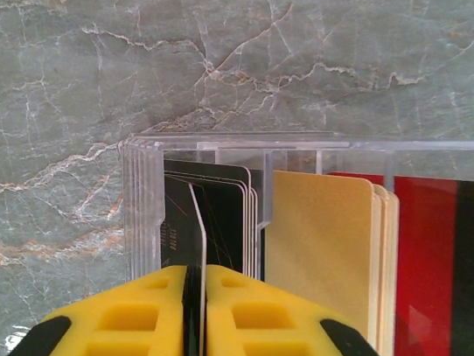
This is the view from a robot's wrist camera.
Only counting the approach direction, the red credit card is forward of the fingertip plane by 12 mm.
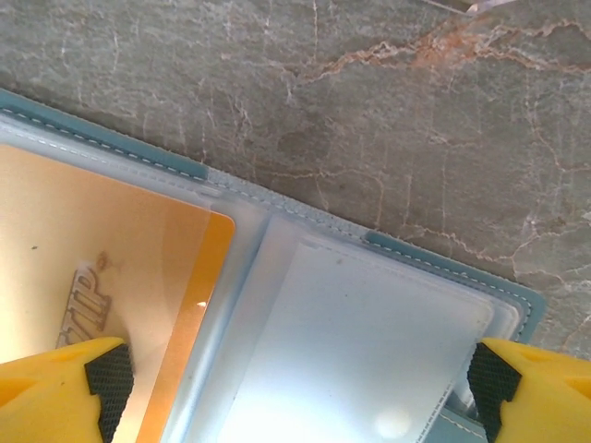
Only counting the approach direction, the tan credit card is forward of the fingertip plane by 6 mm.
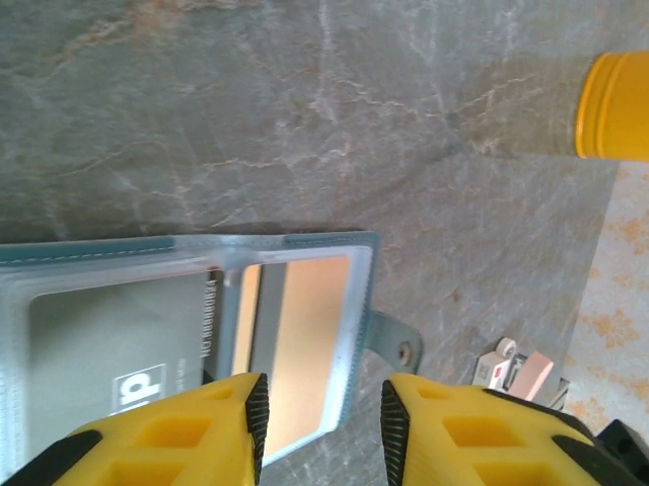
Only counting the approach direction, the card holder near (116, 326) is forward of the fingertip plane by 17 mm.
